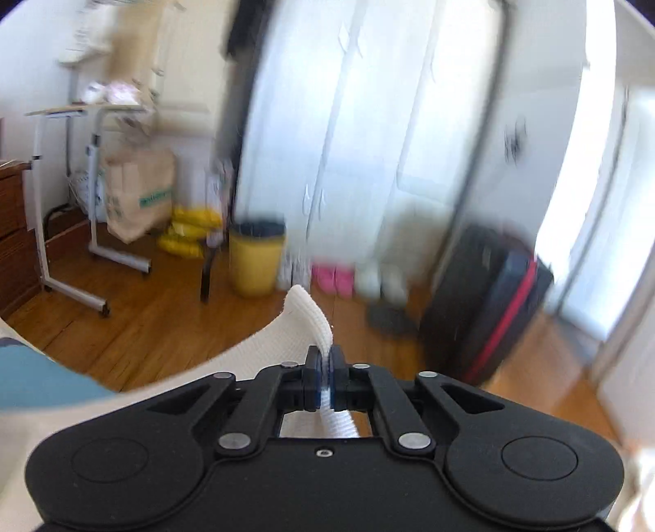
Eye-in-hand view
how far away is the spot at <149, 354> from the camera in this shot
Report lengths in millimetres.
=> 787 mm, roughly.
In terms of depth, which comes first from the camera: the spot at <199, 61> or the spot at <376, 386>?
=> The spot at <376, 386>, by the look of it.
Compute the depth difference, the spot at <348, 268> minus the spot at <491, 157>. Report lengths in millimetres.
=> Close to 359 mm.
